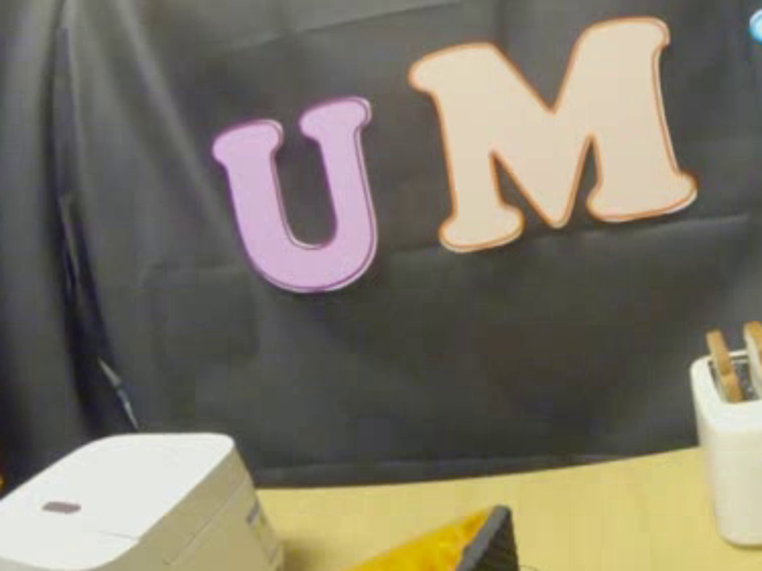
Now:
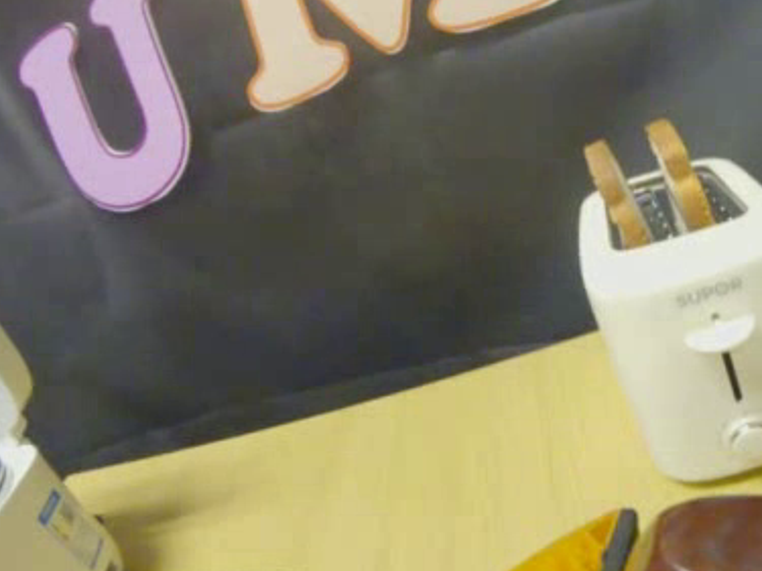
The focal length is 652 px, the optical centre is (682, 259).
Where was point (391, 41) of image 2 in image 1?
[557, 218]
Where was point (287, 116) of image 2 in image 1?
[465, 256]
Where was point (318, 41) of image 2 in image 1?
[501, 205]
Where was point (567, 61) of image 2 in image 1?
[681, 255]
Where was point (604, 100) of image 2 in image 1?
[704, 287]
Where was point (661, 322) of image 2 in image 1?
[749, 445]
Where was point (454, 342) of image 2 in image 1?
[553, 444]
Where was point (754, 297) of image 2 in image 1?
out of view
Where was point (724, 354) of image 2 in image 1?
out of view
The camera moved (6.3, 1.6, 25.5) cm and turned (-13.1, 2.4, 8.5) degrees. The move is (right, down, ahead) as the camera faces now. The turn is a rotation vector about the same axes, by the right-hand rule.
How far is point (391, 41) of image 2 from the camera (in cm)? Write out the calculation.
Same point in image 1: (557, 218)
Lens distortion: too large to triangulate
Estimated depth ≈ 58.1 cm
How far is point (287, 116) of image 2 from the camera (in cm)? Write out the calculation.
Same point in image 1: (465, 256)
Lens distortion: too large to triangulate
Estimated depth ≈ 58.3 cm
